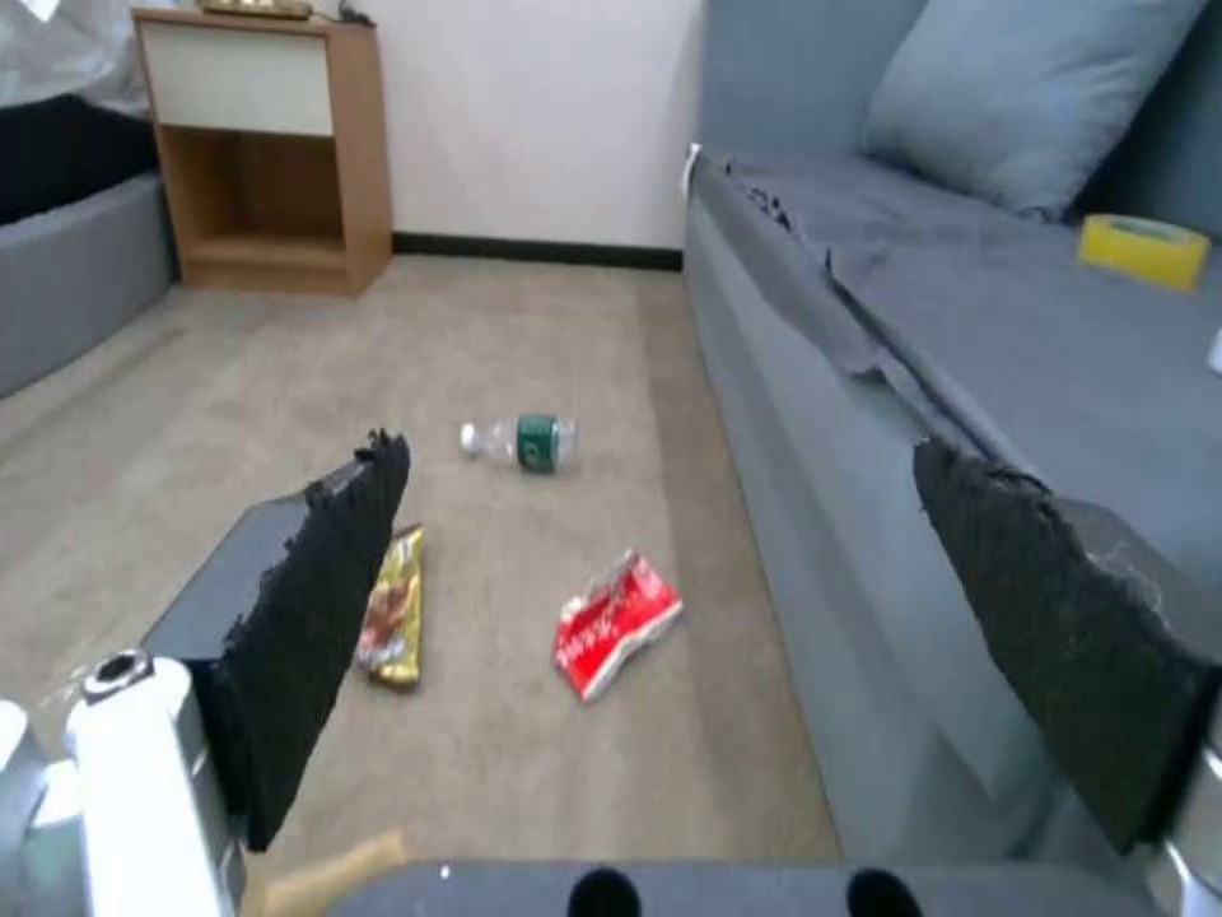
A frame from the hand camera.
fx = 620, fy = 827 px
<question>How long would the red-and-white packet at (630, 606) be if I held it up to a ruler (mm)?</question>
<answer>Roughly 158 millimeters.</answer>
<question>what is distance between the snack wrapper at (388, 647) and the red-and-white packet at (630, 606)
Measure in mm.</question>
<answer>Roughly 270 millimeters.</answer>
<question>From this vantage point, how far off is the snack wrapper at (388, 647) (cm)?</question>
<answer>Roughly 66.6 centimeters.</answer>
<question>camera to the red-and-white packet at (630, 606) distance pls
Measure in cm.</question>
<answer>Roughly 72.2 centimeters.</answer>
